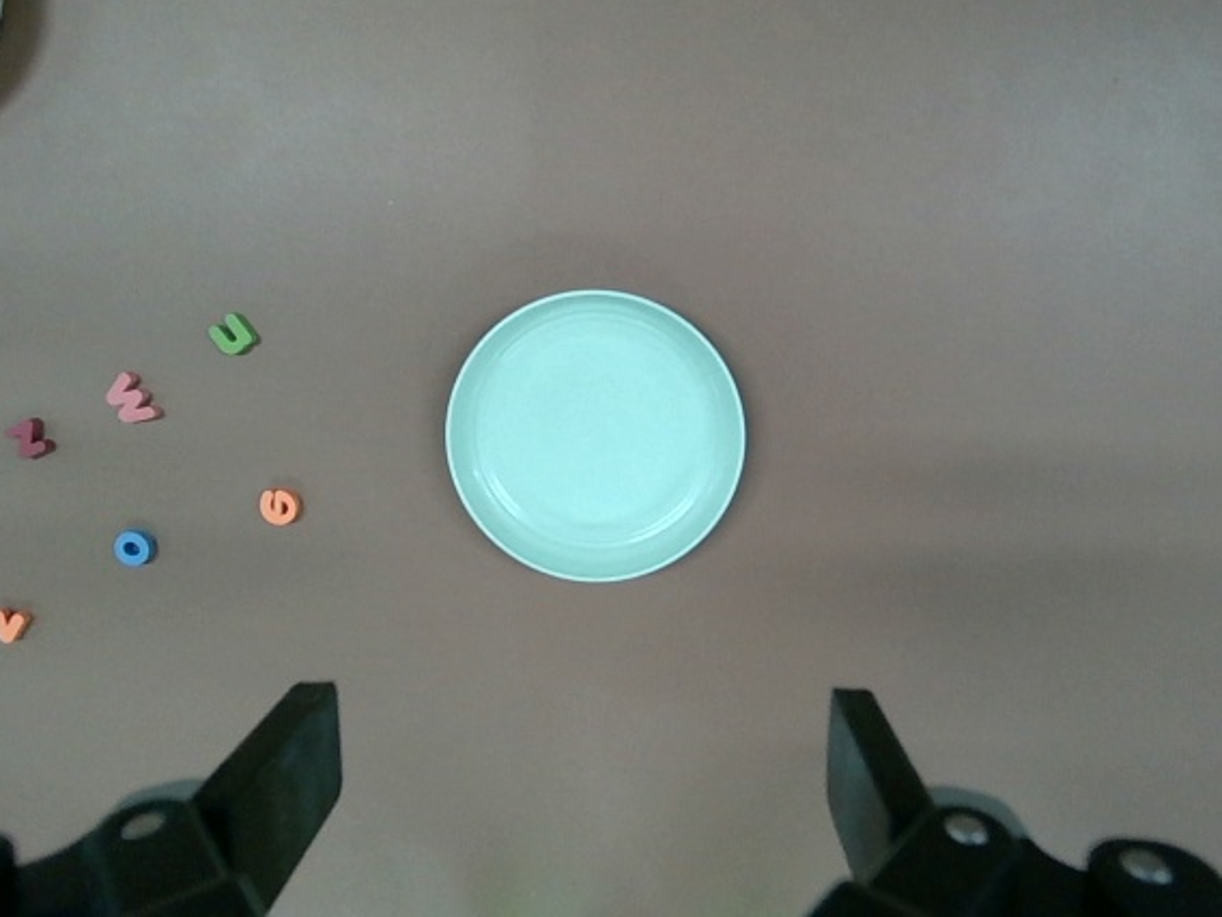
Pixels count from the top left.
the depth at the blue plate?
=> 573mm.
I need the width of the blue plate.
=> 198mm.
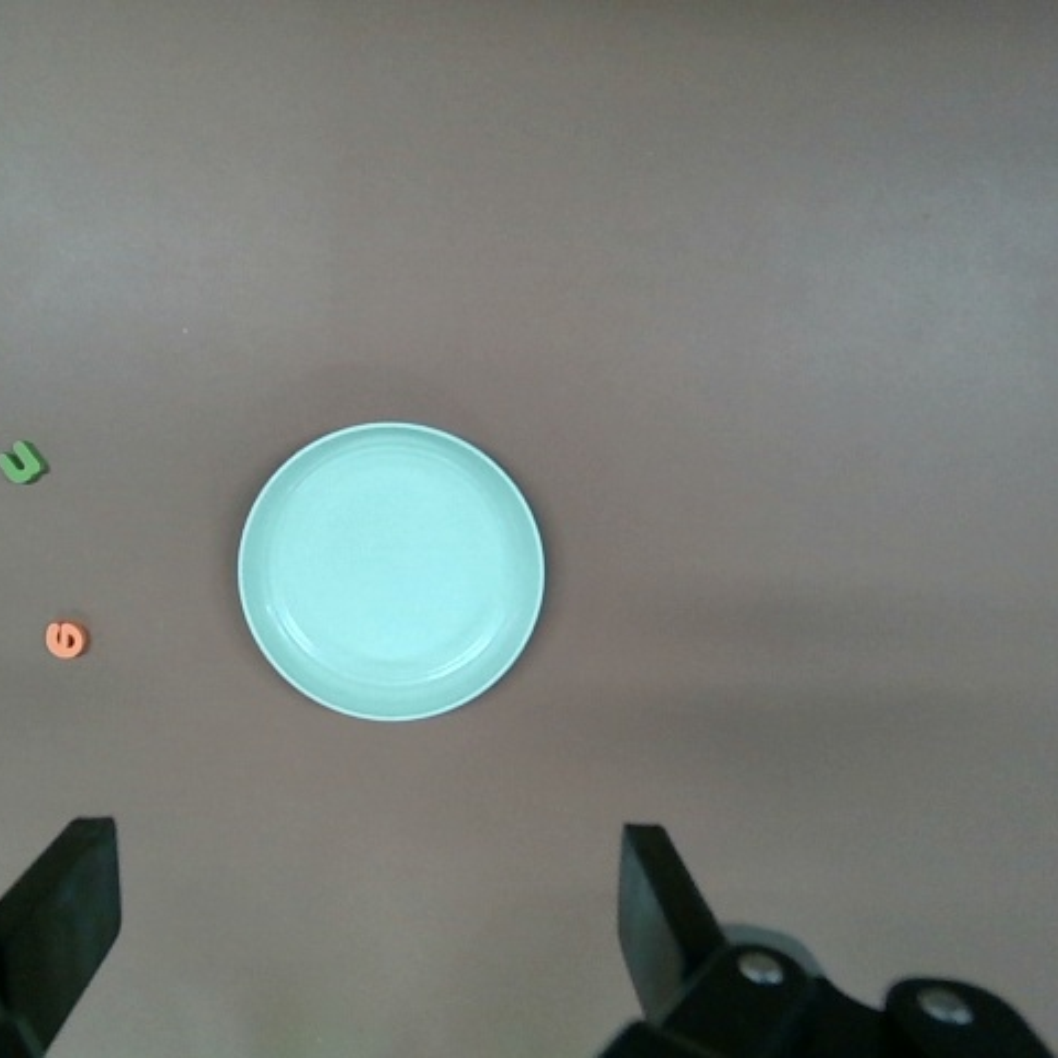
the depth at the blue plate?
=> 574mm.
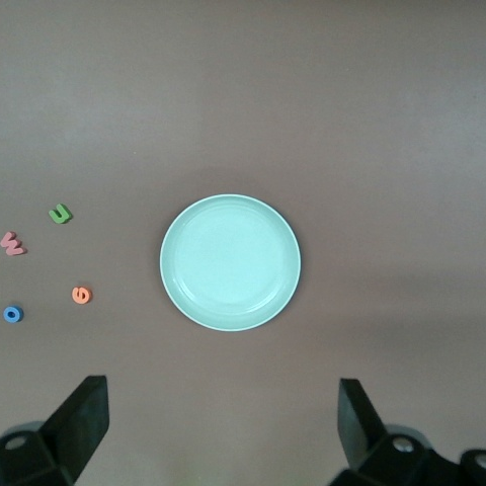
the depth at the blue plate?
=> 572mm.
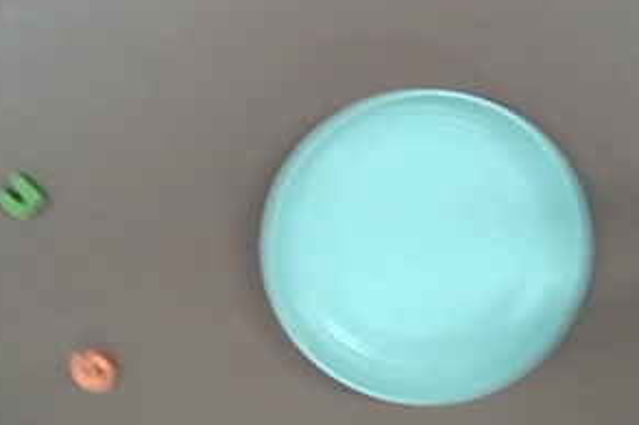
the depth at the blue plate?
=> 535mm.
